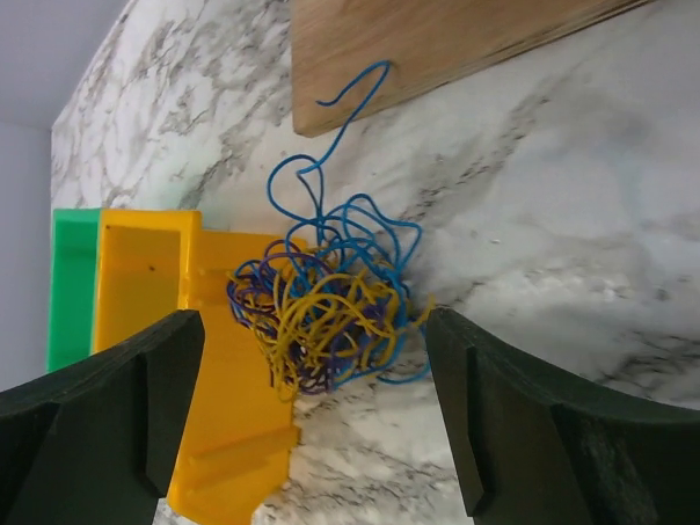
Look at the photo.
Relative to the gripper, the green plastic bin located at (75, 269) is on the left.
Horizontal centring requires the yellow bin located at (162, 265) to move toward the right.
